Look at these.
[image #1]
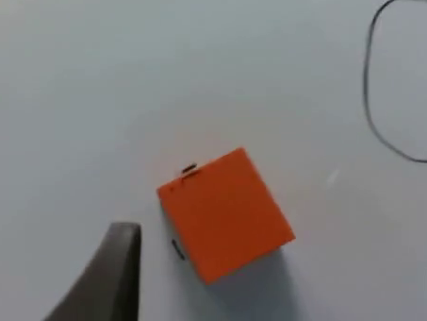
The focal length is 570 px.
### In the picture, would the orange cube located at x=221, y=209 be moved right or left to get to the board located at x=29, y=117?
left

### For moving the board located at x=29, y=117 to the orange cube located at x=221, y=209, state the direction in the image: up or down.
down

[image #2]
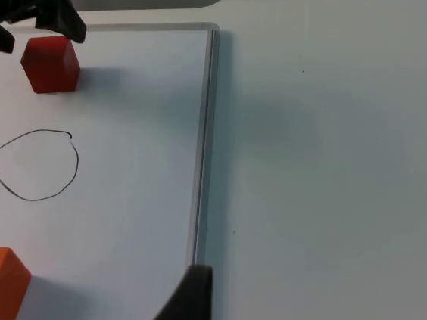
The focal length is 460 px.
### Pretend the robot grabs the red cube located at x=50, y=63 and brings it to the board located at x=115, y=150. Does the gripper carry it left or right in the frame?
right

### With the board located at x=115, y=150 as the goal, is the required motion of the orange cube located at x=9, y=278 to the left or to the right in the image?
right

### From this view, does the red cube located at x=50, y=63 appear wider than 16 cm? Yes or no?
no

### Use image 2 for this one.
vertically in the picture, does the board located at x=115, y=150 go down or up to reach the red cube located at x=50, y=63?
up

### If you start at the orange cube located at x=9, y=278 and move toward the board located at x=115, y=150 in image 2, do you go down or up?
up

